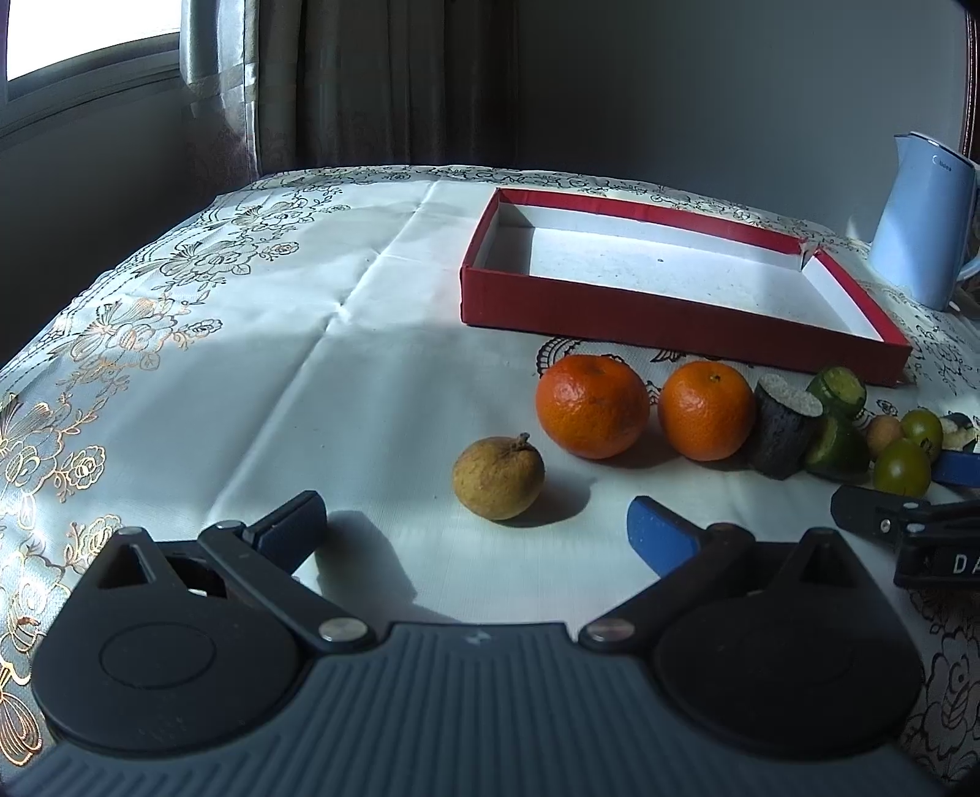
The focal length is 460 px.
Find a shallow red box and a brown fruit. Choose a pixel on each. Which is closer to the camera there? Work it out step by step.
Shallow red box: at (549, 261), depth ≈ 32.1 cm
Brown fruit: at (498, 477), depth ≈ 14.3 cm
Depths: 14.3 < 32.1
Closer: brown fruit
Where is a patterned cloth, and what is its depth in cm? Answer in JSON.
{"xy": [287, 344], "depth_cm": 23.4}
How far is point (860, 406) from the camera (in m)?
0.17
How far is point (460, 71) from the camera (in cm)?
96.3
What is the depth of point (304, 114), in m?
0.61
